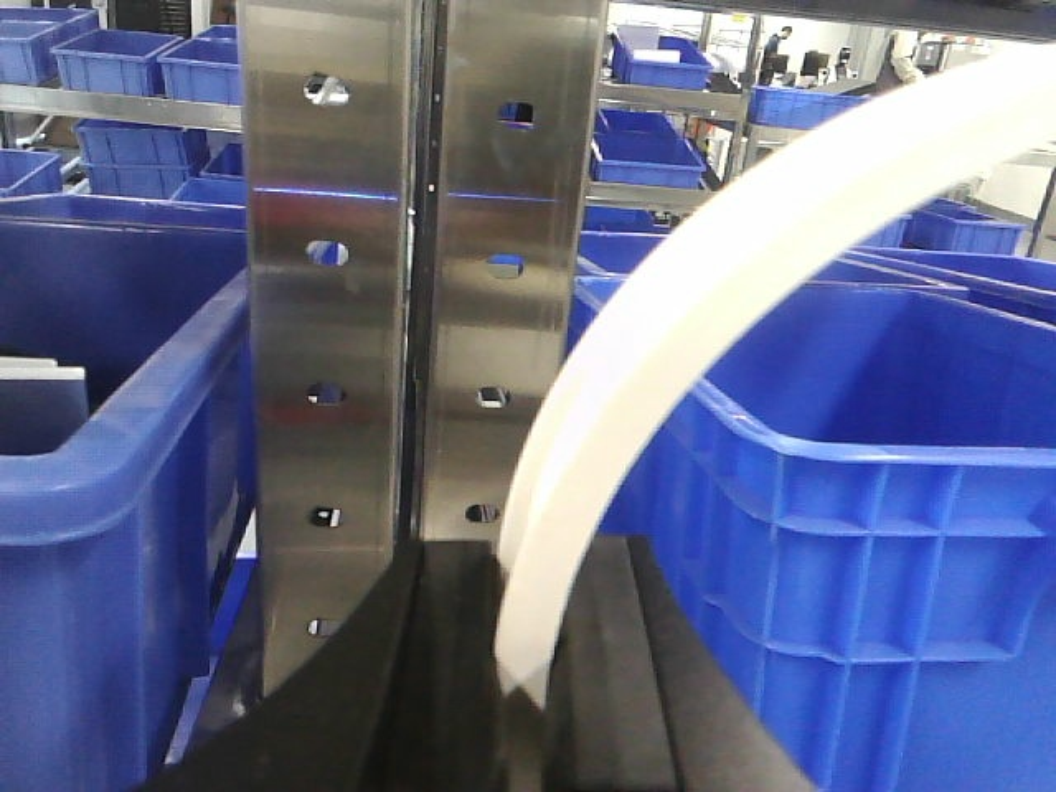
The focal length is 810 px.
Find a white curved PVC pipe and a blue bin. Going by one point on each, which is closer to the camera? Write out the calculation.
White curved PVC pipe: at (881, 157), depth ≈ 7.8 cm
Blue bin: at (119, 520), depth ≈ 20.2 cm
Depths: 7.8 < 20.2
Closer: white curved PVC pipe
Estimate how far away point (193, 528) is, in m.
0.314
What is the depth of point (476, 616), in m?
0.096
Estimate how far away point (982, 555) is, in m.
0.285
